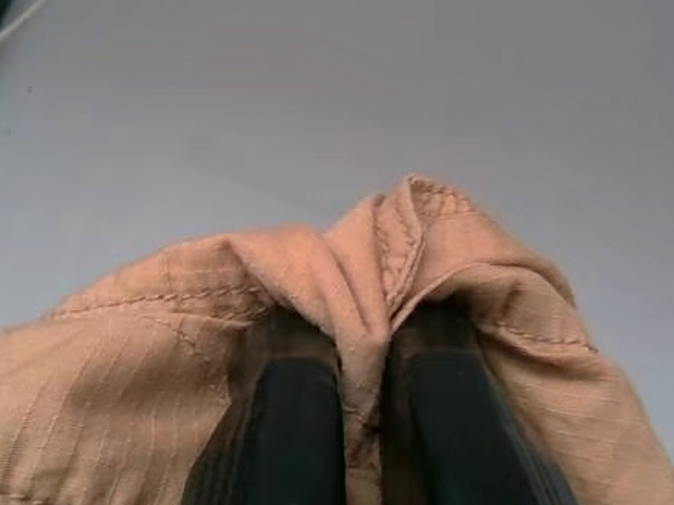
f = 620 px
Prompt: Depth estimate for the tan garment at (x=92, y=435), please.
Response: It's about 7.5 centimeters away.

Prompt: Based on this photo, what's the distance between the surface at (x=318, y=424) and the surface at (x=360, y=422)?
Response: 1.7 centimeters

